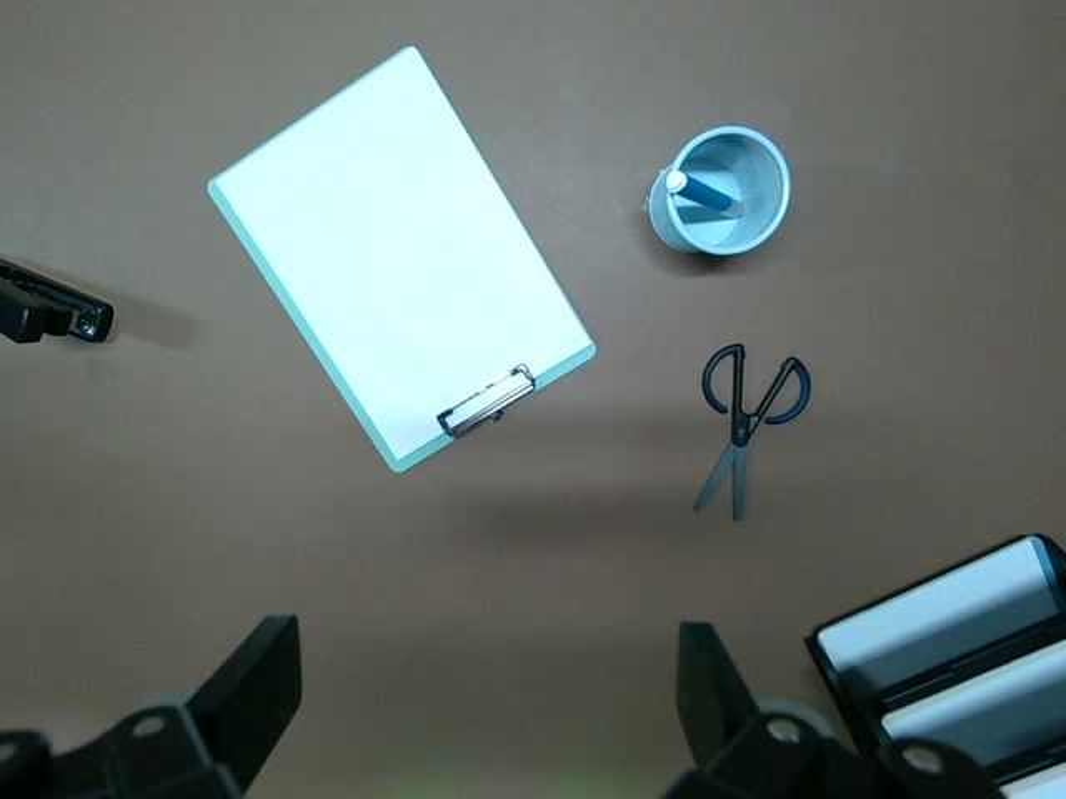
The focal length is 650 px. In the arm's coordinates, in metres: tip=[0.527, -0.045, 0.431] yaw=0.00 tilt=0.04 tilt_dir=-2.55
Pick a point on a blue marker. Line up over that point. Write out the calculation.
Blue marker: pixel (683, 183)
Spot straight below the gripper: (534, 403)
Offset right in the picture ~ 0.110 m
Offset up in the picture ~ 0.170 m
Picture right, in the arm's axes = (cos(yaw), sin(yaw)) = (cos(0.00), sin(0.00)) = (1.000, 0.000)
Picture up, in the arm's axes = (-sin(yaw), cos(yaw)) = (0.000, 1.000)
Move = offset right * picture right + offset up * picture up = 0.110 * (1.000, 0.000) + 0.170 * (0.000, 1.000) = (0.110, 0.170) m
Goal = tip + move = (0.527, -0.045) + (0.110, 0.170) = (0.637, 0.125) m
Length of the move = sqrt(0.110**2 + 0.170**2) = 0.202 m
Lined up before moving (within 0.02 m)? 0.202 >= 0.02, so no
